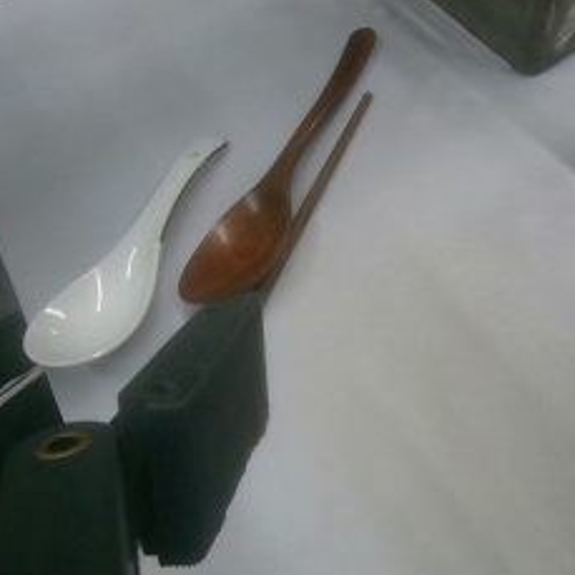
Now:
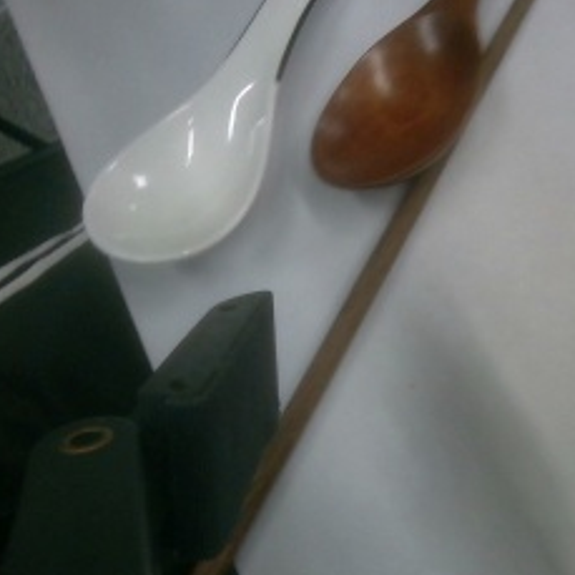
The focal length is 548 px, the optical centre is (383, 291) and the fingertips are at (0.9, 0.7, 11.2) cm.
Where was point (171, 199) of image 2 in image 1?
[86, 324]
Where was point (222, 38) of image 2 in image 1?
[128, 220]
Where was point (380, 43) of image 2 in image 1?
[227, 213]
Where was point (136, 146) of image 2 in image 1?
[63, 295]
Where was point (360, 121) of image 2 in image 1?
[216, 261]
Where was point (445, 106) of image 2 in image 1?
[273, 245]
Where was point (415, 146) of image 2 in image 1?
[250, 273]
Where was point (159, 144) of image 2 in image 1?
[78, 291]
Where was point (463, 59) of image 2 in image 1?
[282, 216]
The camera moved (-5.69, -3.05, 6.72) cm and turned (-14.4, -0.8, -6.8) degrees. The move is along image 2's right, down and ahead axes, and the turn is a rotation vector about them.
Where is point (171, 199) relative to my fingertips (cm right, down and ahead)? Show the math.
In image 1: (86, 324)
Lens distortion: small
Corrected for the turn = (86, 324) rotated by (14.4, 0.8, 6.8) degrees = (95, 150)
Parallax in x = 95 - 171 = -76 px
Pixels from centre = 95 - 383 = -288 px
Depth = (focal length · move right - pixels from centre · move ahead) / parallax = (548 · (-5.69) - (-288) · 6.72) / (-76) = (-3118.12 - (-1935.36)) / (-76) = -1182.76 / (-76) = 15.6 cm
Right of the camera = (x - centre x) · depth / focal length = (171 - 383) · 15.6 / 548 = -6.0 cm
Down from the camera = (y - centre y) · depth / focal length = (199 - 291) · 15.6 / 548 = -2.6 cm
From the fingertips = (right, down, depth) - fingertips = (-6.0, -2.6, 15.6) - (0.9, 0.7, 11.2) = (-6.9, -3.3, 4.4) cm
Would closing now pinch that exact spot? no
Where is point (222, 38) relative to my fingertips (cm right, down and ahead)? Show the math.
In image 1: (128, 220)
Lens distortion: small
Corrected for the turn = (128, 220) rotated by (14.4, 0.8, 6.8) degrees = (138, 41)
Parallax in x = 138 - 222 = -84 px
Pixels from centre = 138 - 383 = -245 px
Depth = (focal length · move right - pixels from centre · move ahead) / parallax = (548 · (-5.69) - (-245) · 6.72) / (-84) = (-3118.12 - (-1646.4)) / (-84) = -1471.72 / (-84) = 17.5 cm
Right of the camera = (x - centre x) · depth / focal length = (222 - 383) · 17.5 / 548 = -5.1 cm
Down from the camera = (y - centre y) · depth / focal length = (38 - 291) · 17.5 / 548 = -8.1 cm
From the fingertips = (right, down, depth) - fingertips = (-5.1, -8.1, 17.5) - (0.9, 0.7, 11.2) = (-6.0, -8.8, 6.3) cm
Would closing now pinch that exact spot? no
